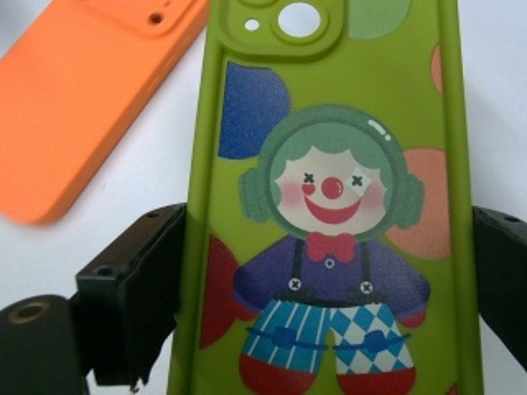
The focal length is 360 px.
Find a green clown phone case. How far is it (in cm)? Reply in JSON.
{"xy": [330, 285], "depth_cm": 7.8}
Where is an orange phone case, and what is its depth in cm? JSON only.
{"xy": [32, 134], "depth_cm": 17.1}
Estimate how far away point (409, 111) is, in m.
0.09
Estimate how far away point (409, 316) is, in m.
0.08
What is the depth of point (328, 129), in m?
0.09
